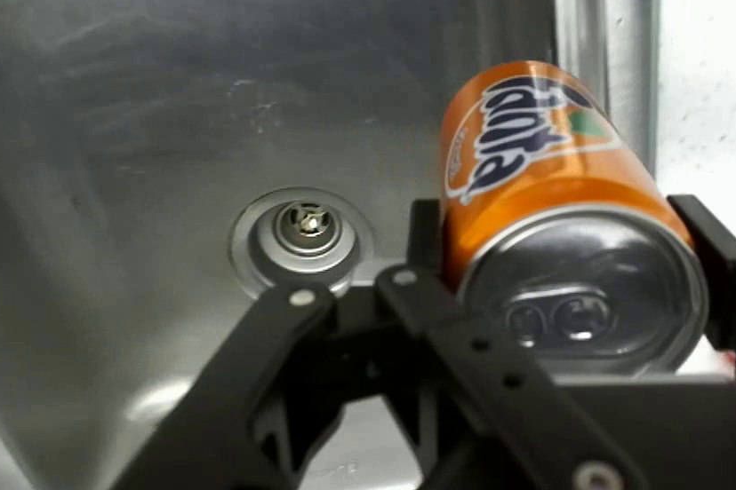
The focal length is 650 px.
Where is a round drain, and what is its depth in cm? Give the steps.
Pixel: (300, 233)
Endpoints: (231, 243), (371, 239)
Size in pixels = sqrt((371 - 231)**2 + (243 - 239)**2) = 140 px
True size ~ 10.9 cm
Distance = focal length * true size / size in pixels = 650 * 10.9 / 140 = 50.6 cm
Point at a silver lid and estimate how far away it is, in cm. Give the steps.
Pixel: (585, 278)
Endpoints: (461, 291), (705, 288)
Size in pixels = sqrt((705 - 461)**2 + (291 - 288)**2) = 244 px
True size ~ 5.1 cm
Distance = focal length * true size / size in pixels = 650 * 5.1 / 244 = 13.6 cm
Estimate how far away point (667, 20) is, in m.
0.324
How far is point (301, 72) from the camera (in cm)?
44.5
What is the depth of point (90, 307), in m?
0.499
